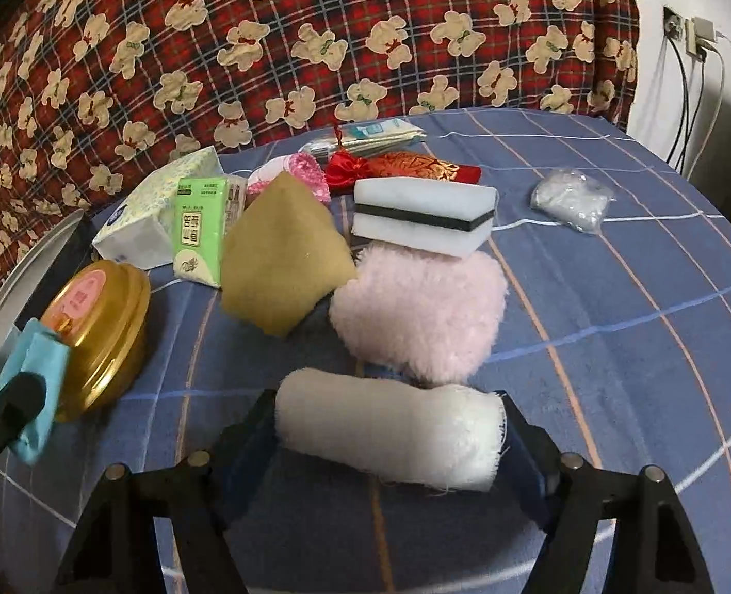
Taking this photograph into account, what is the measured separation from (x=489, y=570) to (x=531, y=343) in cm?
10.4

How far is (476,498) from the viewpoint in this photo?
0.096 m

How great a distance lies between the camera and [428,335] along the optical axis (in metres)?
0.116

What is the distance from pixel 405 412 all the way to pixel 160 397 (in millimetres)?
139

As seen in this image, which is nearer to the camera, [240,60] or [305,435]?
[305,435]

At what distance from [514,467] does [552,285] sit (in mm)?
116

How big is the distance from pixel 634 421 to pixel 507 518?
2.96 inches

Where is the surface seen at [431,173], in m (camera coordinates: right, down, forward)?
(0.042, -0.082, 0.194)

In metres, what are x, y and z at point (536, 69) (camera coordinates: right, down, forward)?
(0.252, -0.352, 0.339)

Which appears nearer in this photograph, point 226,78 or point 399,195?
point 399,195

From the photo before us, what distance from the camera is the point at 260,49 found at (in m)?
0.300

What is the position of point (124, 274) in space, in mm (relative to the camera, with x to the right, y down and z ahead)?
(-148, -15, 152)

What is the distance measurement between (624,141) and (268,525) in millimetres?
563

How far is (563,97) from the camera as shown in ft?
1.205

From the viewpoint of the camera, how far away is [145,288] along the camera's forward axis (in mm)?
158

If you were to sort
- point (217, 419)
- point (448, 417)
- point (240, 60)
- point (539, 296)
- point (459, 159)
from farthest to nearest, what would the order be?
1. point (240, 60)
2. point (459, 159)
3. point (539, 296)
4. point (217, 419)
5. point (448, 417)

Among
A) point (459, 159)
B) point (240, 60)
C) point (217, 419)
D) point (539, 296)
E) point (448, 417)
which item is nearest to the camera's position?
point (448, 417)

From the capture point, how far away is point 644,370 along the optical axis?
0.362 feet

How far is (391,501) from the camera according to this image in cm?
10.1

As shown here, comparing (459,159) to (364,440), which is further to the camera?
(459,159)

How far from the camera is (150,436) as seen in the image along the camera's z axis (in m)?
0.128

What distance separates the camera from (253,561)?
0.087m

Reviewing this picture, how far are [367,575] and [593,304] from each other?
0.565ft
